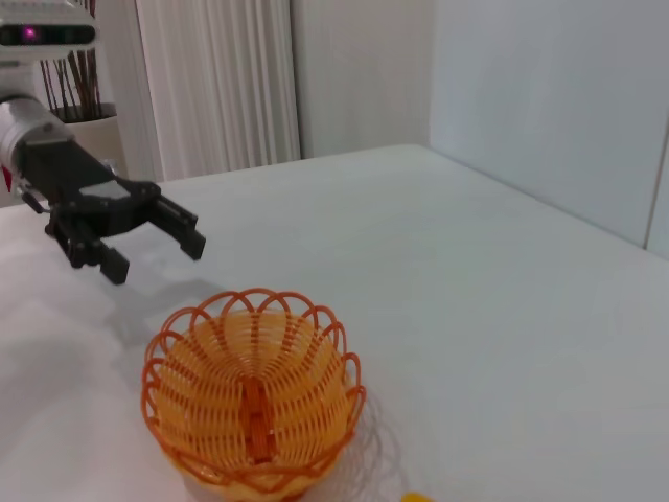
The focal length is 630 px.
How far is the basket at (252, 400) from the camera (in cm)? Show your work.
True size ≈ 13.2 cm
Edge pixels: (141, 395), (365, 395)
Size in pixels = 365 − 141 = 224 px
Depth = focal length × true size / size in pixels = 630 × 13.2 / 224 = 37.1 cm
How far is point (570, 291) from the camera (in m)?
0.516
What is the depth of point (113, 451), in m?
0.371
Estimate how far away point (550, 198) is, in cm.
70.0
